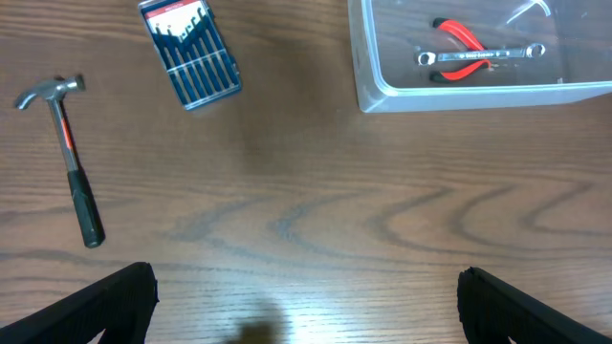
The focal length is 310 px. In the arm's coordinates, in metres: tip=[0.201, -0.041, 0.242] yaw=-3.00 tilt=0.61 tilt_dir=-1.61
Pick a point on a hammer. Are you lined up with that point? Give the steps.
Hammer: at (52, 90)
Going straight down, the gripper lands at: (278, 233)
Gap right in the image ≈ -0.244 m
Gap up in the image ≈ 0.150 m
Image right, in the arm's axes = (cos(yaw), sin(yaw)) = (cos(-3.00), sin(-3.00)) = (-0.990, -0.141)
Image up, in the arm's axes = (-sin(yaw), cos(yaw)) = (0.141, -0.990)
Move = gap right · image right + gap up · image up = -0.244 · (-0.990, -0.141) + 0.150 · (0.141, -0.990) = (0.263, -0.114) m
New position = tip + move = (0.201, -0.041) + (0.263, -0.114) = (0.464, -0.155) m
Distance to move = √(0.263² + (-0.114)²) = 0.287 m
Lined up (within 0.02 m)? 0.287 ≥ 0.02, so no
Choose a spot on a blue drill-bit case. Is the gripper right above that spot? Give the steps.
Blue drill-bit case: at (198, 61)
Going straight down, the gripper lands at: (278, 233)
Gap right in the image ≈ -0.093 m
Gap up in the image ≈ 0.189 m
Image right, in the arm's axes = (cos(yaw), sin(yaw)) = (cos(-3.00), sin(-3.00)) = (-0.990, -0.141)
Image up, in the arm's axes = (-sin(yaw), cos(yaw)) = (0.141, -0.990)
Move = gap right · image right + gap up · image up = -0.093 · (-0.990, -0.141) + 0.189 · (0.141, -0.990) = (0.119, -0.174) m
New position = tip + move = (0.201, -0.041) + (0.119, -0.174) = (0.320, -0.215) m
Distance to move = √(0.119² + (-0.174)²) = 0.211 m
Lined up (within 0.02 m)? 0.211 ≥ 0.02, so no
